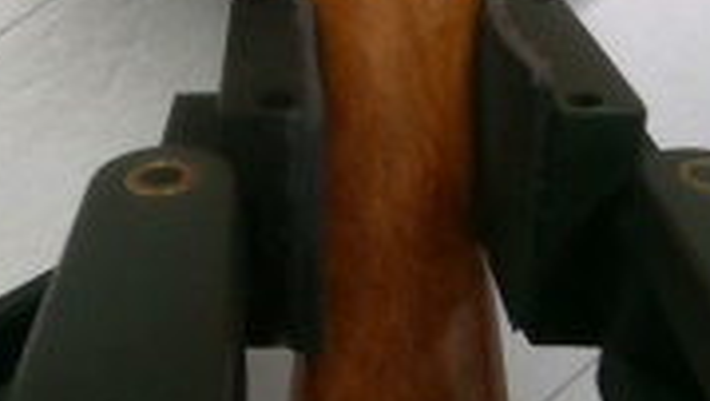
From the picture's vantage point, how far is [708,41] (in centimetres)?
13.5

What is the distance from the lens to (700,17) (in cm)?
13.5

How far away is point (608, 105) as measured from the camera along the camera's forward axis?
80 mm

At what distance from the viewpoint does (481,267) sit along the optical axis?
9.6 centimetres

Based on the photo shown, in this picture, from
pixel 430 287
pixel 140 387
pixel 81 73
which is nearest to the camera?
pixel 140 387

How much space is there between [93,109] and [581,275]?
76 mm

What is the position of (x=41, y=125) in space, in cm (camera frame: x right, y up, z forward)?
(-4.6, 1.1, 12.6)

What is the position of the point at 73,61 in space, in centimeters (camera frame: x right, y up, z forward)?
(-4.2, 2.1, 12.6)

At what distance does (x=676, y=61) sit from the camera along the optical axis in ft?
0.443

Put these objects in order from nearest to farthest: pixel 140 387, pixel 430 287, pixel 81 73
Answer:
pixel 140 387 < pixel 430 287 < pixel 81 73

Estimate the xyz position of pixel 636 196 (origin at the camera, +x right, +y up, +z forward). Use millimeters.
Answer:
(26, 1, 81)

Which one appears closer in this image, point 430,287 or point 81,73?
point 430,287

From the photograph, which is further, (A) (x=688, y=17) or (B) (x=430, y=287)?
(A) (x=688, y=17)

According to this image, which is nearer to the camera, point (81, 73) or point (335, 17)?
point (335, 17)

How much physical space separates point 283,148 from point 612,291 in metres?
0.035

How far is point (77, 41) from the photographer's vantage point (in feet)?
0.414

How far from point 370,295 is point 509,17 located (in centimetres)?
3.4

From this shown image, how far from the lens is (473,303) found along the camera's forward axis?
0.310ft

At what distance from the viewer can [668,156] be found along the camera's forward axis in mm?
82

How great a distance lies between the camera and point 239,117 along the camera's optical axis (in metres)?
0.080

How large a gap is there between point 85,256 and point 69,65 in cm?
6.7

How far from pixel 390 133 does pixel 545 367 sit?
5.5 centimetres
